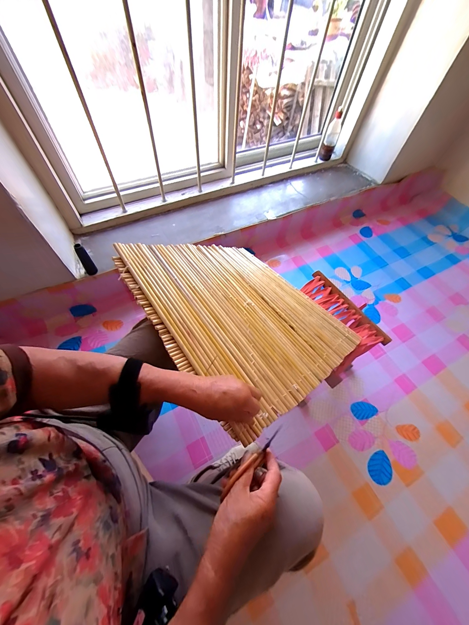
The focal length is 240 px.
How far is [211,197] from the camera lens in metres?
1.059

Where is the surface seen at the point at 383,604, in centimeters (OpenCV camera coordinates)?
(34.3, 67.4, 54.7)

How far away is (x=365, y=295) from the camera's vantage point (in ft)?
3.281

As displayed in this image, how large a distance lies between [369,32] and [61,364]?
136.7cm

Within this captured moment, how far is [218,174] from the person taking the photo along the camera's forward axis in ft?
3.475

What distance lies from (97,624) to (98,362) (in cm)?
23.0

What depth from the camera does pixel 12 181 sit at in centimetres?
77.0

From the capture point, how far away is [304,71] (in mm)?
1961

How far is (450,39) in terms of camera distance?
2.508ft

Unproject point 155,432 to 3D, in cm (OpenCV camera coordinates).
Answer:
(-23.7, 36.0, 71.0)

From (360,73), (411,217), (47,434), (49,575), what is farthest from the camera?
(411,217)

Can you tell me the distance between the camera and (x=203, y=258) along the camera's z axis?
2.041 ft

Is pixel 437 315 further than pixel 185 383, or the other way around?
pixel 437 315

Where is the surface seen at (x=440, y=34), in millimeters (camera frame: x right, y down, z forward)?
(676, -911, 777)

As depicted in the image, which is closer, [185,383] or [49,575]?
[49,575]

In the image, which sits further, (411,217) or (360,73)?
(411,217)

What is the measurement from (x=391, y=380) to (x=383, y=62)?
1.178 metres

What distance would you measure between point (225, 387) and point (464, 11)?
1.293 meters

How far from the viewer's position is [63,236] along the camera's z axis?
92.0cm

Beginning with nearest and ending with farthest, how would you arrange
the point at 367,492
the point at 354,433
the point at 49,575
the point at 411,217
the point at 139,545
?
the point at 49,575 < the point at 139,545 < the point at 367,492 < the point at 354,433 < the point at 411,217

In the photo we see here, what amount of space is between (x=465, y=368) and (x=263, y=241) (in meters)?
0.907

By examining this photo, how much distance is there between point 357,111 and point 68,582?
1.532 m

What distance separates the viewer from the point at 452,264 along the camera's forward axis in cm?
109.2
